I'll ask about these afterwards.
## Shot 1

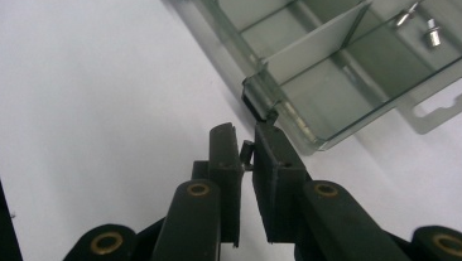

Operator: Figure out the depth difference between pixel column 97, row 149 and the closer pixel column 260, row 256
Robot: roughly 0.025 m
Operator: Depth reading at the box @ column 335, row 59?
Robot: roughly 0.179 m
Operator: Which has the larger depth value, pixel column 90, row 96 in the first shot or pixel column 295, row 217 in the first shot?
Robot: pixel column 90, row 96 in the first shot
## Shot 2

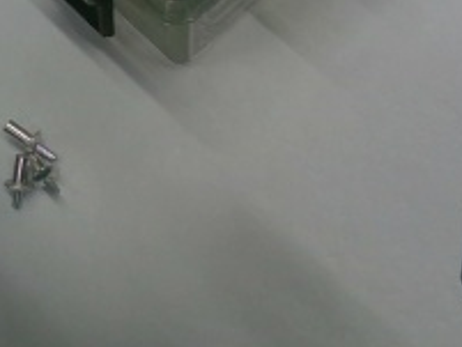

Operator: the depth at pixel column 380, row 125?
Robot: roughly 0.170 m
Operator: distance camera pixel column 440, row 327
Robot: roughly 0.155 m
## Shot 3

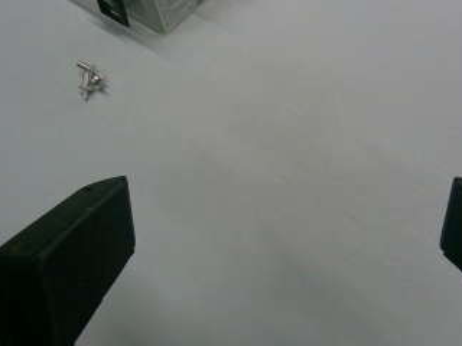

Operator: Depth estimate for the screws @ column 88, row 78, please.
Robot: roughly 0.221 m
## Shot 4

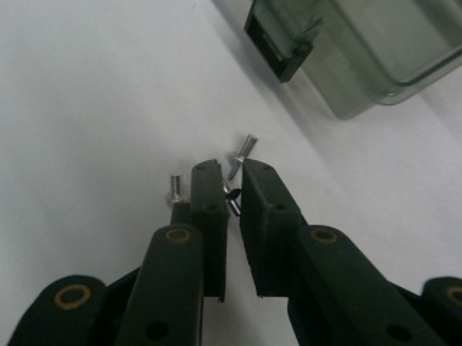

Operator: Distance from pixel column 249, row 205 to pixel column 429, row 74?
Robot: roughly 0.057 m
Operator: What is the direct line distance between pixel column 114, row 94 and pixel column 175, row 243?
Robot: roughly 0.083 m
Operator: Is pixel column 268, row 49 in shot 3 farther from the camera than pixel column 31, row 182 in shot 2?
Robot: yes
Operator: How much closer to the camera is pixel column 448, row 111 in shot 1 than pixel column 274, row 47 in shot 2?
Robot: 0.043 m
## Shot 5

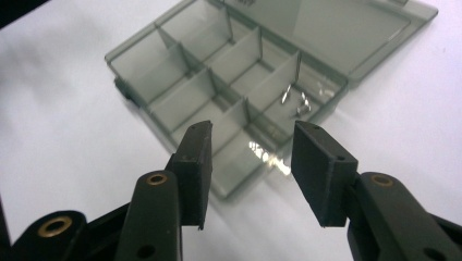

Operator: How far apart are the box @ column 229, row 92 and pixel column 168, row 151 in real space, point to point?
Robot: roughly 0.082 m
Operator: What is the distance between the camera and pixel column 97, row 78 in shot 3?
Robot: roughly 0.221 m
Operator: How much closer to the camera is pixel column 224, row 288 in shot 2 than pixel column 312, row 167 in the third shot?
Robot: 0.027 m
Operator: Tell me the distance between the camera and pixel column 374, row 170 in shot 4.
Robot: roughly 0.125 m
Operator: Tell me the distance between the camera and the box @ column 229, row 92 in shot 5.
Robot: roughly 0.206 m
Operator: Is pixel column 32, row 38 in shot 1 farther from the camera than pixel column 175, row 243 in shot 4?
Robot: yes
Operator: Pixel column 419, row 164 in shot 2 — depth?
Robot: roughly 0.167 m
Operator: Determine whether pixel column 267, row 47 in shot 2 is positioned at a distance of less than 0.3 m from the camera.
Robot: yes
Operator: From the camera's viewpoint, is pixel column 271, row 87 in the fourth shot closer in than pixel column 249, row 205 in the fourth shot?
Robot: no
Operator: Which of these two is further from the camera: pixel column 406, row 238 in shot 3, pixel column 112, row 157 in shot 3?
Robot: pixel column 112, row 157 in shot 3
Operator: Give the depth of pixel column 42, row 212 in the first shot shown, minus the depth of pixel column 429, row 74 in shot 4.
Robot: 0.082 m
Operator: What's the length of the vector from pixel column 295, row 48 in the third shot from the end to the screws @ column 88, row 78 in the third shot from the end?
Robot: roughly 0.144 m
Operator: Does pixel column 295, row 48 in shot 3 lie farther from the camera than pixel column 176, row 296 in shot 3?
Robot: yes
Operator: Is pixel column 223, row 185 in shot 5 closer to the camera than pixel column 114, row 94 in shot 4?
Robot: no
